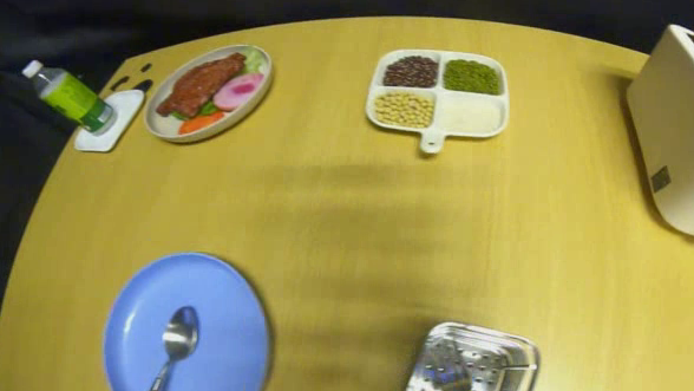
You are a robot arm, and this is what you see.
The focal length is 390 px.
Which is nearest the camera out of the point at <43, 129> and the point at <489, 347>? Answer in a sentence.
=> Comparing the point at <43, 129> and the point at <489, 347>, the smaller distance from the camera belongs to the point at <489, 347>.
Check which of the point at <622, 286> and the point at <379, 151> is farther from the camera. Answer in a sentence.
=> Between the point at <622, 286> and the point at <379, 151>, the object deeper in the scene is the point at <379, 151>.
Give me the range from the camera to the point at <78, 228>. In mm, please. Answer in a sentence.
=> The picture puts the point at <78, 228> at a depth of 492 mm.
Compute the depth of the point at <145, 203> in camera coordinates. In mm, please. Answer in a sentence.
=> The distance between the lens and the point at <145, 203> is 473 mm.
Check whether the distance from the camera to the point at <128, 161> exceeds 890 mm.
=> No
